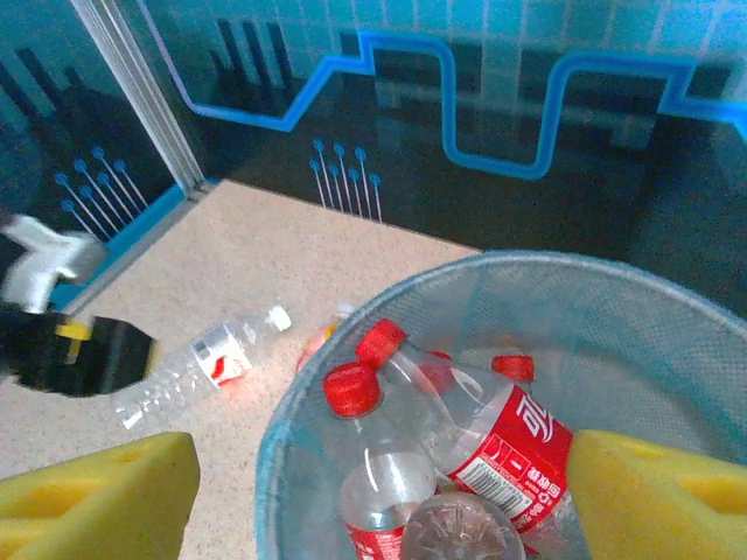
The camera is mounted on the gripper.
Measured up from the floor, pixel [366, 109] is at 0.20 meters.
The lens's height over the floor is 0.50 meters.
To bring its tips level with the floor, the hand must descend 0.41 meters.
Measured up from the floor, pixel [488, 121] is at 0.21 meters.
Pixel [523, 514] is 0.25 meters above the floor.
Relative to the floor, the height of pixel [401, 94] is 0.22 meters.
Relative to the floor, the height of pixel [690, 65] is 0.29 meters.
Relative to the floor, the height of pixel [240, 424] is 0.00 meters.
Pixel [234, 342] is 0.06 meters above the floor.
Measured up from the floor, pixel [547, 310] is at 0.24 meters.
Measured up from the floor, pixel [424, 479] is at 0.24 meters.
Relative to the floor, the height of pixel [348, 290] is 0.00 meters.
